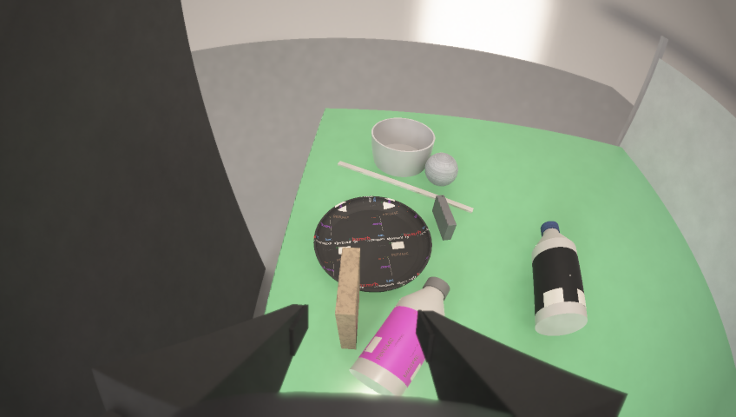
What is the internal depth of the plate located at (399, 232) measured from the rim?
0.013 m
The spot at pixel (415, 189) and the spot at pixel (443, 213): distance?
0.088 m
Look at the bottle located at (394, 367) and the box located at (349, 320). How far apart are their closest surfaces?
0.012 m
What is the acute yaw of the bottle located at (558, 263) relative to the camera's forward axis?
14 degrees
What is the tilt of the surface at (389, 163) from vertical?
7 degrees
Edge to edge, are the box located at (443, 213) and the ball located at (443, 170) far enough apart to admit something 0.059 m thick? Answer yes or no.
no
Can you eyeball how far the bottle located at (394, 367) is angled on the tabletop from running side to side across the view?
56 degrees
